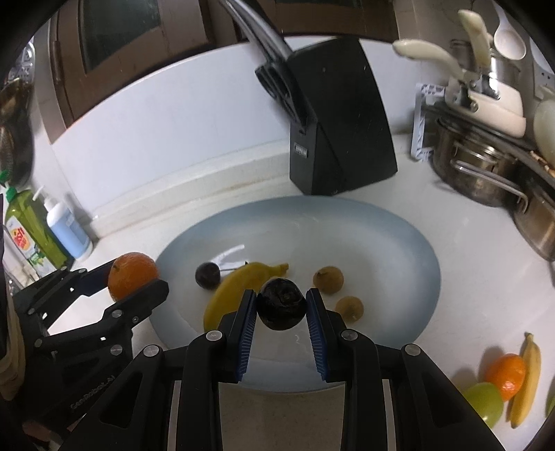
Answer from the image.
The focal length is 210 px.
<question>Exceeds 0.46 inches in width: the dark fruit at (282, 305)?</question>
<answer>yes</answer>
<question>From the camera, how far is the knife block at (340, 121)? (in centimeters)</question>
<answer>22.8 centimeters</answer>
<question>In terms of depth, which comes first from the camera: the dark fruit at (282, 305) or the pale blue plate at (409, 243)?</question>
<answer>the dark fruit</answer>
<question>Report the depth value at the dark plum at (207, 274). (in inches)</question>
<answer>8.0 inches</answer>
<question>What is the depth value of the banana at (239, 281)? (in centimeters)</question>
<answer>18.5 centimeters</answer>
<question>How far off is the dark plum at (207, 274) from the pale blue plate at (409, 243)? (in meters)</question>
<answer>0.212 meters</answer>
